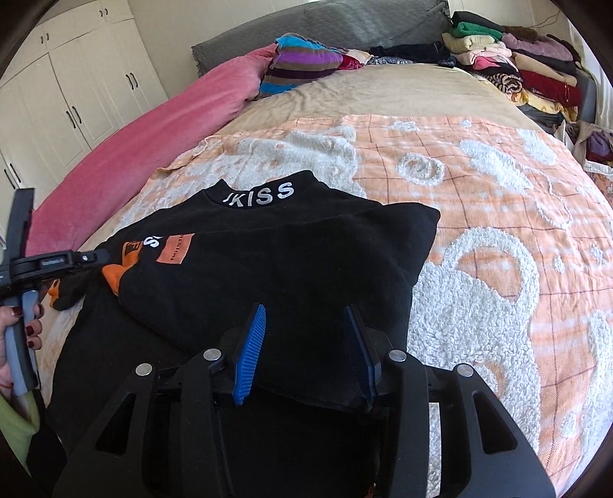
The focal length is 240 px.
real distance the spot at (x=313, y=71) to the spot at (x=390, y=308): 112.4 cm
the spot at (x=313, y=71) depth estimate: 84.8 cm
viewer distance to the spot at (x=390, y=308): 12.9 cm
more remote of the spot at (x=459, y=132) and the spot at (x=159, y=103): the spot at (x=159, y=103)
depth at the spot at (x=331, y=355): 12.8 cm
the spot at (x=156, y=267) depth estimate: 22.3 cm
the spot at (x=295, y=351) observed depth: 13.6 cm
